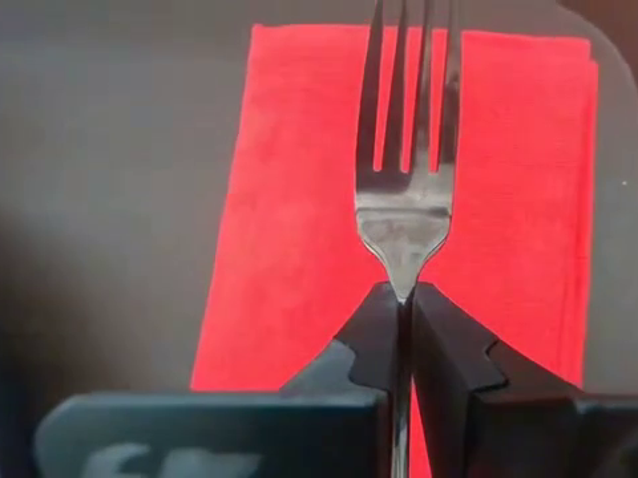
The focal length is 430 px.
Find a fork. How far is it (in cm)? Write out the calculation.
Position in the image: (404, 199)
Edges: (360, 235), (444, 240)
Apparent span = sqrt((444 - 360)^2 + (240 - 235)^2) = 84 px
Physical span ≈ 2.0 cm
Distance = focal length * physical span / apparent span = 430 * 2.0 / 84 = 10.2 cm
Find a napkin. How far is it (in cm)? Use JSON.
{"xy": [298, 271], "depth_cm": 14.6}
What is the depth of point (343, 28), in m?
0.159
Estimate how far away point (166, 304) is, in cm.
15.0
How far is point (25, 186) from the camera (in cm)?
15.7
